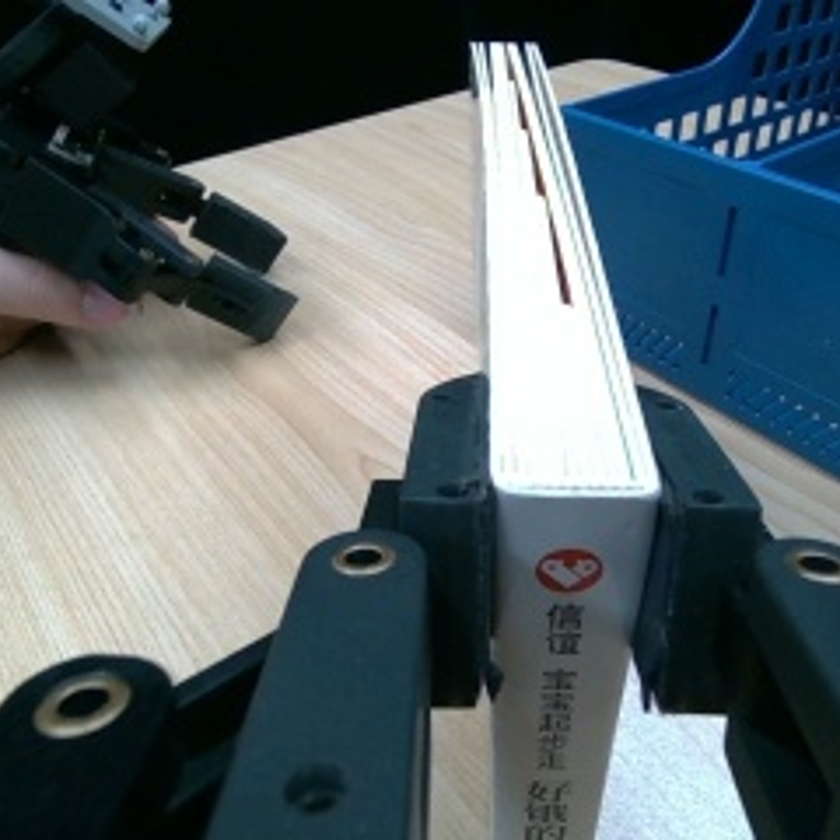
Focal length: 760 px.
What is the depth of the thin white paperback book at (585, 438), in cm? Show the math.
Actual span ≈ 1.7 cm
Edge pixels: (490, 442), (647, 437)
Apparent span = √((647 − 490)² + (442 − 437)²) = 157 px
Depth = focal length × actual span ÷ apparent span = 760 × 1.7 ÷ 157 = 8.2 cm
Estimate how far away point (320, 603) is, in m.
0.07
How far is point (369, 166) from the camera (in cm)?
48.3
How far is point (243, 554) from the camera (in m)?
0.24
